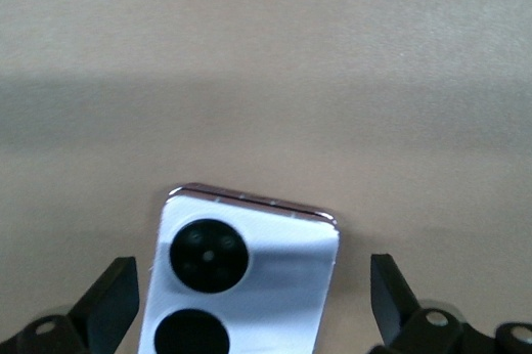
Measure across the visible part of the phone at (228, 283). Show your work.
Real span ≈ 7.0 cm
Opposite edges: (153, 270), (324, 300)
Span in pixels = sqrt((324 - 153)^2 + (300 - 270)^2) = 174 px
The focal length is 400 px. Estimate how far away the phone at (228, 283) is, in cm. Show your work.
Depth = focal length * real span / span in pixels = 400 * 7.0 / 174 = 16.1 cm
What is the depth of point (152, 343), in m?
0.159
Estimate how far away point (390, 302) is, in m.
0.122
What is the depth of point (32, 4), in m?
0.160
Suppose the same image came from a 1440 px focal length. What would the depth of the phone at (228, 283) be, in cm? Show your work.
Depth = focal length * real span / span in pixels = 1440 * 7.0 / 174 = 57.9 cm
